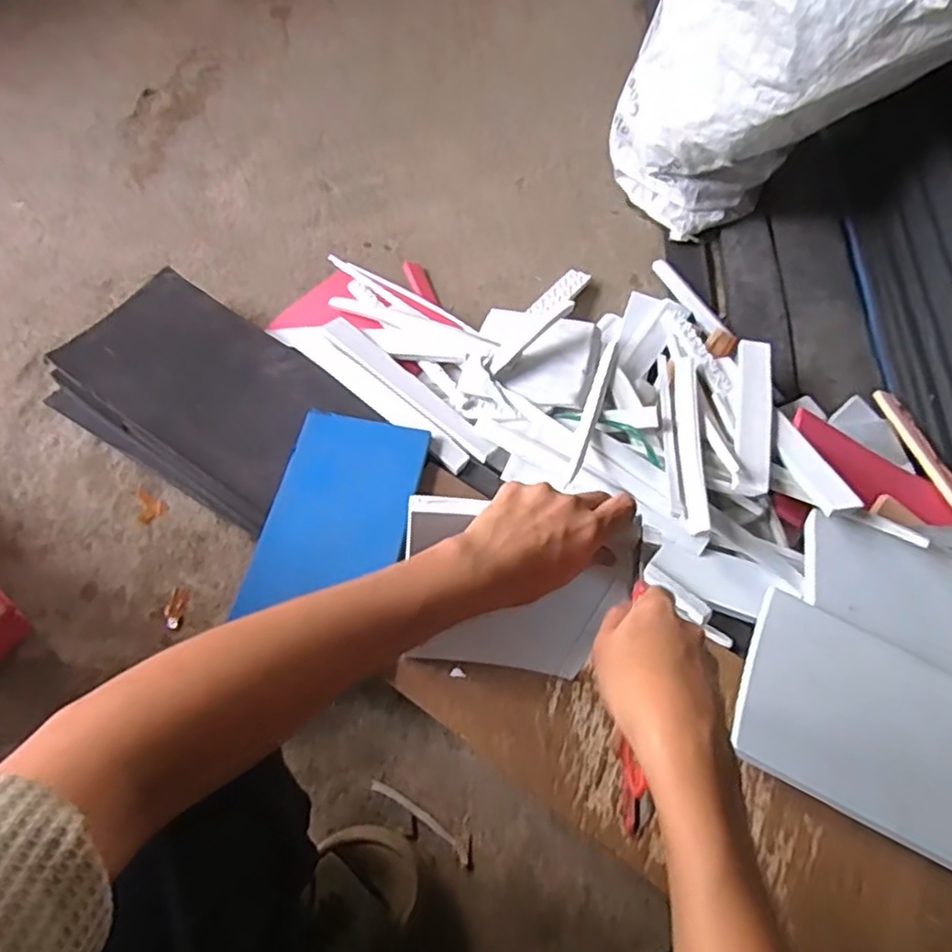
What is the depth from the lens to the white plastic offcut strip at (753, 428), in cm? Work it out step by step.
Edges: (753, 341), (753, 497)
Physical span parallel to the image plane ≈ 18.6 cm
Apparent span = 497 − 341 = 156 px
Focal length ≈ 680 px
Depth = focal length × physical span / apparent span = 680 × 18.6 / 156 = 81.1 cm
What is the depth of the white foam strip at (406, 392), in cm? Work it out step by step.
Edges: (329, 324), (489, 459)
Physical span parallel to the image plane ≈ 26.3 cm
Apparent span = √((489 − 329)² + (459 − 324)²) = 209 px
Depth = focal length × physical span / apparent span = 680 × 26.3 / 209 = 85.6 cm
